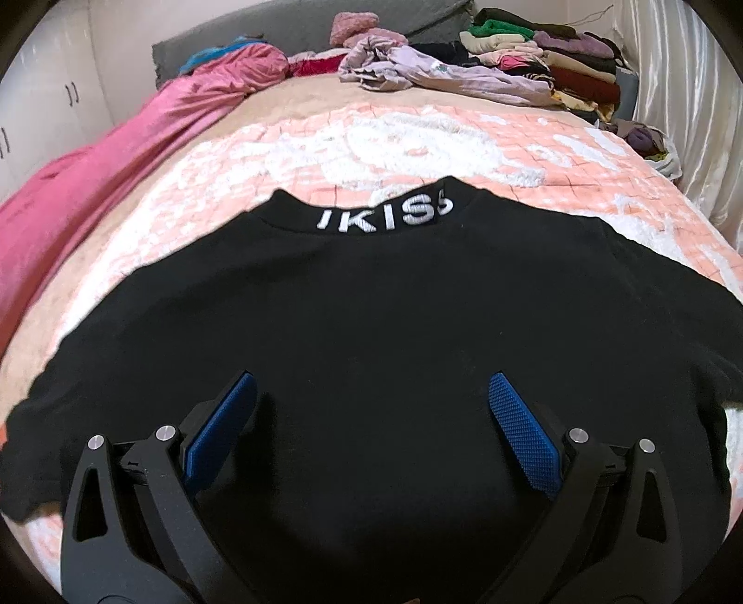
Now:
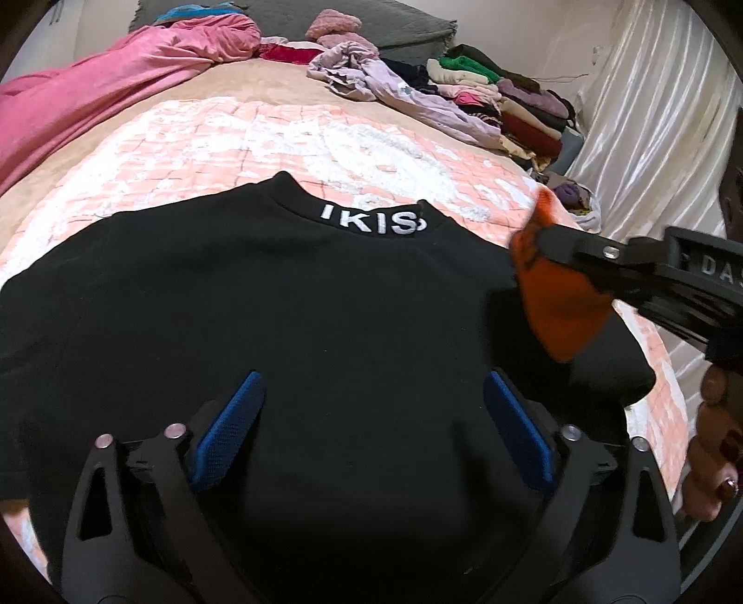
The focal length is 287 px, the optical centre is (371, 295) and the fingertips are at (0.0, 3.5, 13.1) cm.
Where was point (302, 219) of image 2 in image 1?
[295, 234]
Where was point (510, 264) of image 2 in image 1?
[569, 228]
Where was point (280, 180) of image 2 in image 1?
[276, 199]
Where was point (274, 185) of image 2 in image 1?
[267, 206]
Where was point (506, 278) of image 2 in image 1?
[563, 250]
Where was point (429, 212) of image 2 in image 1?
[456, 188]
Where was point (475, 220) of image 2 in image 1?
[526, 186]
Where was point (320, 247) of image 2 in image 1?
[311, 261]
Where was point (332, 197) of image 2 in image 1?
[344, 199]
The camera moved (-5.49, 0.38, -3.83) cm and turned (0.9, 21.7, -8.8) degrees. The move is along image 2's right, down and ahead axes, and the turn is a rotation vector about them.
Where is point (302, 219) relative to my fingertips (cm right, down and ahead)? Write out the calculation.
Match in image 1: (295, 234)
Lens distortion: small
With the camera's turn undone = (295, 234) rotated by (-0.9, -21.7, 8.8) degrees = (173, 205)
Shift in x = 173 - 302 = -129 px
Pixels from centre = 173 - 371 = -198 px
Depth = (focal length * move right - pixels from centre * move ahead) / shift = (287 * (-5.49) - (-198) * (-3.83)) / (-129) = (-1575.63 - 758.34) / (-129) = -2333.97 / (-129) = 18.1 cm
Right of the camera ~ -4.6 cm
Down from the camera ~ -5.1 cm
Offset = (right, down, depth) - fingertips = (-4.6, -5.1, 18.1) - (0.0, 3.5, 13.1) = (-4.6, -8.6, 5.0) cm
Between the fingers? no
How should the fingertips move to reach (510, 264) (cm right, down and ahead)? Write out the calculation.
Match in image 1: (569, 228)
Lens distortion: too large to triangulate
Estimated depth ~ 24.4 cm
Right of the camera ~ 12.9 cm
Down from the camera ~ -3.0 cm
Offset = (right, down, depth) - fingertips = (12.9, -3.0, 24.4) - (0.0, 3.5, 13.1) = (12.9, -6.5, 11.3) cm
Between the fingers? no
